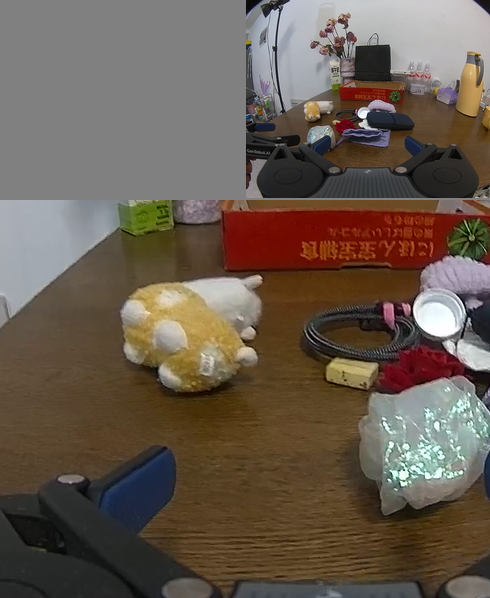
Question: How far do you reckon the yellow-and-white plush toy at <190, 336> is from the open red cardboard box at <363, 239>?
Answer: 29.9 cm

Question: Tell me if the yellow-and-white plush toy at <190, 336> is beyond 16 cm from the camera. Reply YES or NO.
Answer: YES

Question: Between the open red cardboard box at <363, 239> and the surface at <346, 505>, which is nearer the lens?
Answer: The surface at <346, 505>

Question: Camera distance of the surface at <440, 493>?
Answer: 19.4 cm

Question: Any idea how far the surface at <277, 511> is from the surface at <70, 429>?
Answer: 15.0 cm

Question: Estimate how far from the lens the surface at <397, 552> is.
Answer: 20.6 cm

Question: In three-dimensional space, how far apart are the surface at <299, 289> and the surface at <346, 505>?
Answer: 30.0 cm

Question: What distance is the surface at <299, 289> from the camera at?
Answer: 48.5 cm

